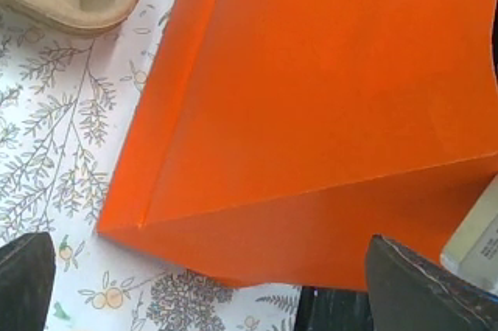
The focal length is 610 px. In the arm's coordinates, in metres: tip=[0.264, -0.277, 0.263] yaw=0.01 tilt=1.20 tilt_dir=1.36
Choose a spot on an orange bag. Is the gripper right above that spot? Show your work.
Orange bag: at (318, 112)
Going straight down, the gripper lands at: (6, 302)
Gap right in the image ≈ 0.075 m
Gap up in the image ≈ 0.066 m
Image right, in the arm's axes = (cos(yaw), sin(yaw)) = (cos(0.01), sin(0.01)) = (1.000, 0.010)
Image up, in the arm's axes = (-sin(yaw), cos(yaw)) = (-0.010, 1.000)
Move = gap right × image right + gap up × image up = 0.075 × (1.000, 0.010) + 0.066 × (-0.010, 1.000) = (0.074, 0.067) m
Goal = tip + move = (0.264, -0.277) + (0.074, 0.067) = (0.338, -0.210) m
Distance to move = √(0.074² + 0.067²) = 0.100 m
Lined up (within 0.02 m)? 0.100 ≥ 0.02, so no
